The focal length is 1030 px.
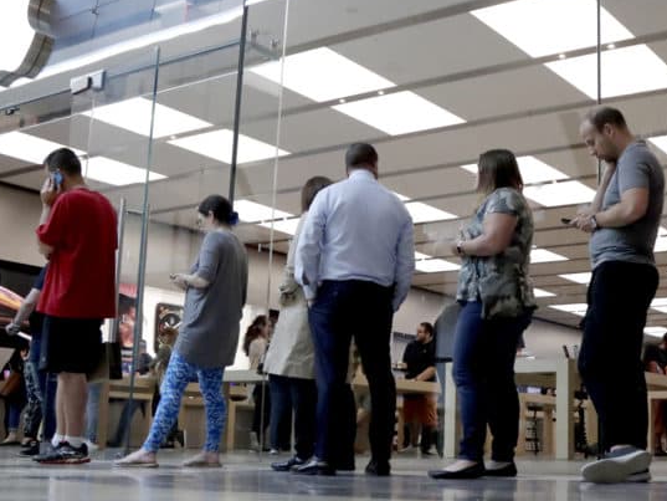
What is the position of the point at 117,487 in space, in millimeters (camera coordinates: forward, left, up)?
(2835, 580, -638)

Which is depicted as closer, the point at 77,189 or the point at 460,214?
the point at 77,189

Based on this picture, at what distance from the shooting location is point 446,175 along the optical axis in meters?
7.87

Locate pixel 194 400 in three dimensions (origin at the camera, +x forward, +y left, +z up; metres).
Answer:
(6.84, 0.91, -0.98)

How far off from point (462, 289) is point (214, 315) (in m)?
1.53

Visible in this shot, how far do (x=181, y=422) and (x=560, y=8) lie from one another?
11.2 feet

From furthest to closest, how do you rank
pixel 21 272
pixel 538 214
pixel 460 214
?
1. pixel 21 272
2. pixel 460 214
3. pixel 538 214

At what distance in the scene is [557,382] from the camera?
6.26 m

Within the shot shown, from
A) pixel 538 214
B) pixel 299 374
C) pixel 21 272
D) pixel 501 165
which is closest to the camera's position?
pixel 501 165

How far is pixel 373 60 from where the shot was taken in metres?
7.77

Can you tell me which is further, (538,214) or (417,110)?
(417,110)

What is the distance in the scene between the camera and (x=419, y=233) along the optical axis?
7420mm

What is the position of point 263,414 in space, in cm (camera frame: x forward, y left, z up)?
(620, 41, -98)

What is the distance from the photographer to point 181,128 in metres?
6.25

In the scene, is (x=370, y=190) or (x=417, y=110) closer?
(x=370, y=190)

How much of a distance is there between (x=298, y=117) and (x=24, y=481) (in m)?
4.74

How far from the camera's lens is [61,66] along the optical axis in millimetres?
7599

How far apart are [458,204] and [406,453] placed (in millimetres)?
1752

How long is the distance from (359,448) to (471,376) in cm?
402

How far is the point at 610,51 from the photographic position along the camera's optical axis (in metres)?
6.06

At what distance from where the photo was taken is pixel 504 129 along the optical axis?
697 cm

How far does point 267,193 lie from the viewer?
6417mm

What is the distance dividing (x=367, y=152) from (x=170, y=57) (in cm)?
252
